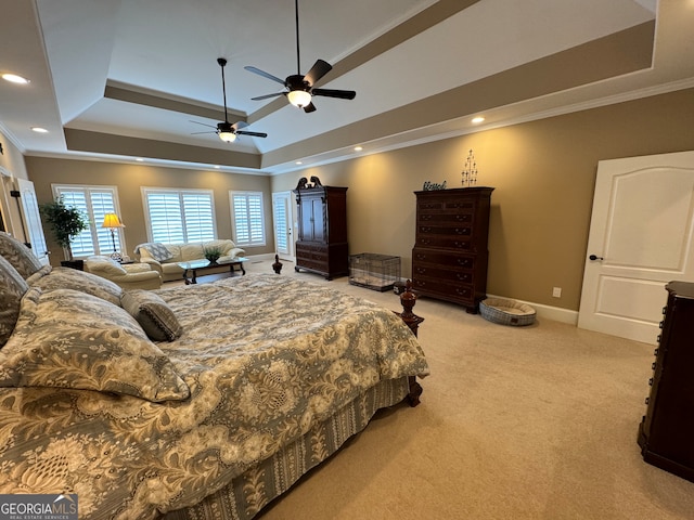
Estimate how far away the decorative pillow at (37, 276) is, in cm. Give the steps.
Edge pixels: (27, 284), (51, 265)
Real size ≈ 18.6 cm
Apparent size = √((51 − 27)² + (284 − 265)²) = 31 px
Focal length ≈ 280 px
Depth = focal length × real size / apparent size = 280 × 18.6 / 31 = 168.0 cm
